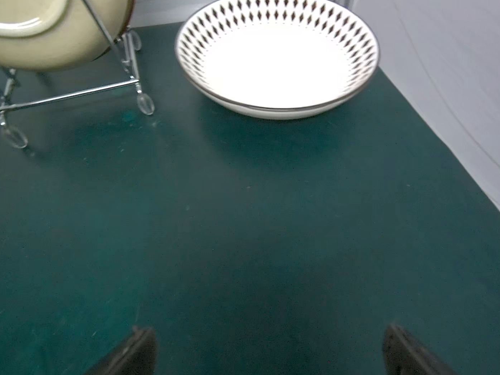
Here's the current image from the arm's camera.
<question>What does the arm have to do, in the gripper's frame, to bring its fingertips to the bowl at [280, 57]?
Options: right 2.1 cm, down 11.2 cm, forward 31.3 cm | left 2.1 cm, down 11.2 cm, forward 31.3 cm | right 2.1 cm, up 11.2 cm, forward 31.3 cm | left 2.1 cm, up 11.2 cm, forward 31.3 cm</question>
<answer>right 2.1 cm, up 11.2 cm, forward 31.3 cm</answer>
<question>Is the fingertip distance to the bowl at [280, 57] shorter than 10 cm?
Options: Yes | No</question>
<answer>No</answer>
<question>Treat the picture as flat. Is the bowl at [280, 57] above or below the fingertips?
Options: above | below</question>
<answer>above</answer>
